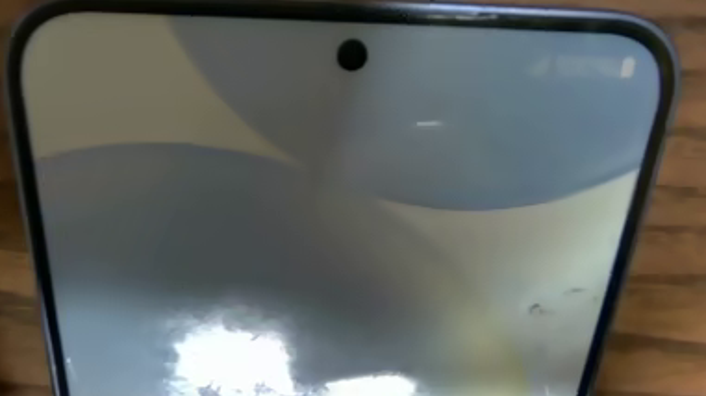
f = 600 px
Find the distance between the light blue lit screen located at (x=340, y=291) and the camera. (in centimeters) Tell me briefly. The light blue lit screen located at (x=340, y=291) sits about 8.4 cm away.
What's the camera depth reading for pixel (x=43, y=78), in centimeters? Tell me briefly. Approximately 7.1 cm.
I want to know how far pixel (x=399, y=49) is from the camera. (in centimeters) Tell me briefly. 7.4 cm or so.
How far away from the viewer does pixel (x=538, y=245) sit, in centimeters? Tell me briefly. It's roughly 8.6 cm from the lens.
